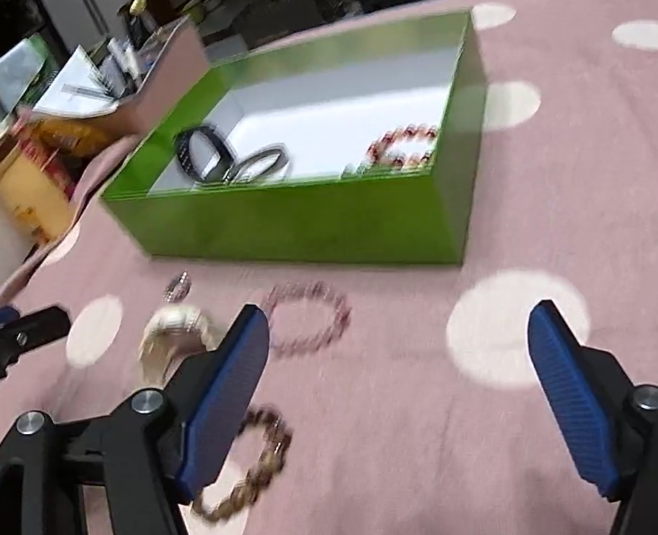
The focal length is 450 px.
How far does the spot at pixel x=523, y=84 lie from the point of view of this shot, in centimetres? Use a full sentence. The camera is separated from the spot at pixel x=523, y=84 by 33.5 centimetres.
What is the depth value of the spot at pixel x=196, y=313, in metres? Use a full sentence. The spot at pixel x=196, y=313 is at a depth of 0.263 metres.
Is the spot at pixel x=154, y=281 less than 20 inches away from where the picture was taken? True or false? True
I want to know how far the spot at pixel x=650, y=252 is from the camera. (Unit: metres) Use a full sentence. Measured from the camera, the spot at pixel x=650, y=252 is 0.200 metres away.
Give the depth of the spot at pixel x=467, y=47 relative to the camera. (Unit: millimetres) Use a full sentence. The spot at pixel x=467, y=47 sits 280 millimetres from the camera.
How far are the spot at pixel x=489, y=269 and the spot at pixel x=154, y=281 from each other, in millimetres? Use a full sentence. The Euclidean distance from the spot at pixel x=489, y=269 to the spot at pixel x=154, y=281 measures 264 millimetres.
